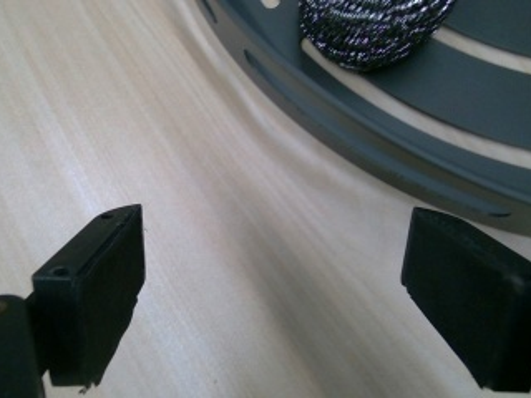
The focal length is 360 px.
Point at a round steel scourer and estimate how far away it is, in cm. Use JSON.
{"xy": [364, 32], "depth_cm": 13.2}
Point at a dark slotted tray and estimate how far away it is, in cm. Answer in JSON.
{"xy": [521, 110], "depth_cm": 14.8}
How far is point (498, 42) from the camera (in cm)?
15.4
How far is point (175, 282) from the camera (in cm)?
15.7
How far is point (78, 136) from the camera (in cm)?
17.2
